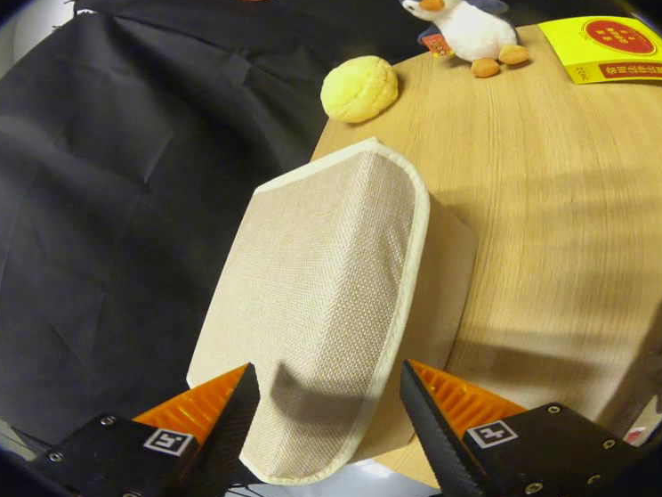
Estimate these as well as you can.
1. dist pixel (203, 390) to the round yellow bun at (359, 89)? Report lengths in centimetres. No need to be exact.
Around 55 cm.
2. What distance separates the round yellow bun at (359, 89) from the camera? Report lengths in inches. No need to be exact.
18 in, roughly.
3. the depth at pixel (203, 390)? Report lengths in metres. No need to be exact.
Close to 0.11 m.
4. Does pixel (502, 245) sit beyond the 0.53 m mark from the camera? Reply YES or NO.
NO
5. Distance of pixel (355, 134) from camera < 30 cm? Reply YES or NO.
NO
